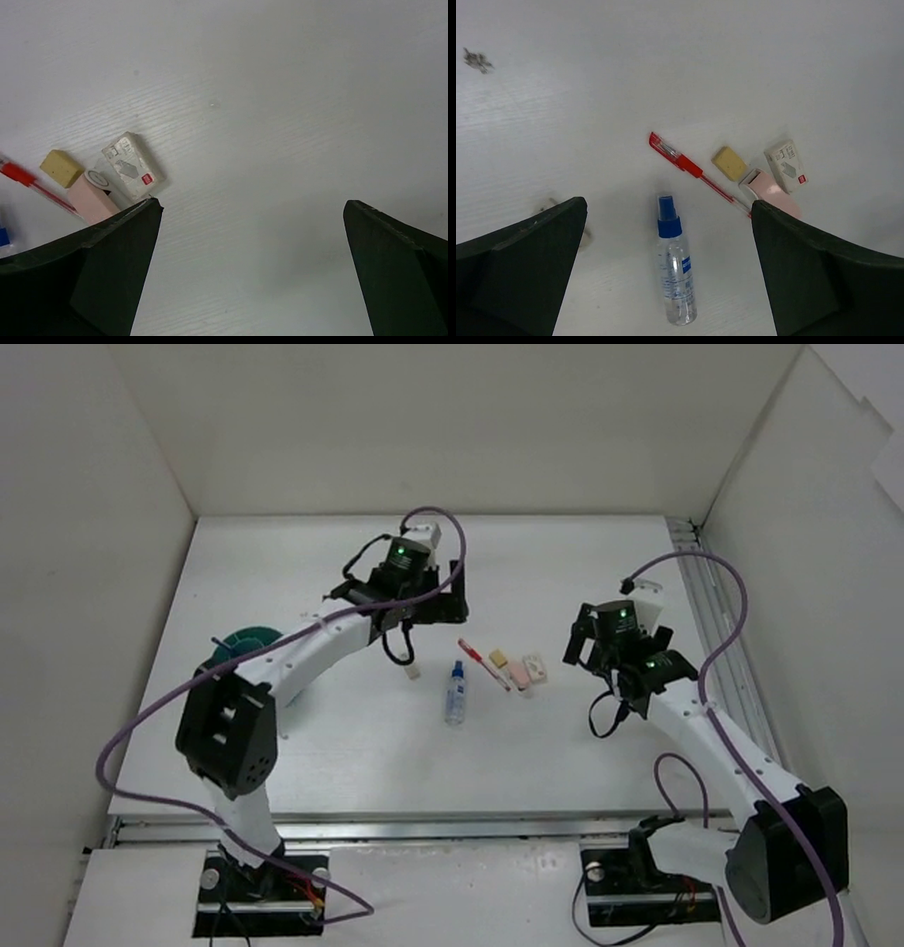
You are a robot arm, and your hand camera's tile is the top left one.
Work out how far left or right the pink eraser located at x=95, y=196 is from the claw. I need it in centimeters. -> Left 12.9 cm.
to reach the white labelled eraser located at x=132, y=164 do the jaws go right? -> Nope.
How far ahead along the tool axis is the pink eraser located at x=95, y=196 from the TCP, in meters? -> Around 0.066 m.
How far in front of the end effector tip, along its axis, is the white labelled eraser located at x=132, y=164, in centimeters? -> Around 9.6 cm.
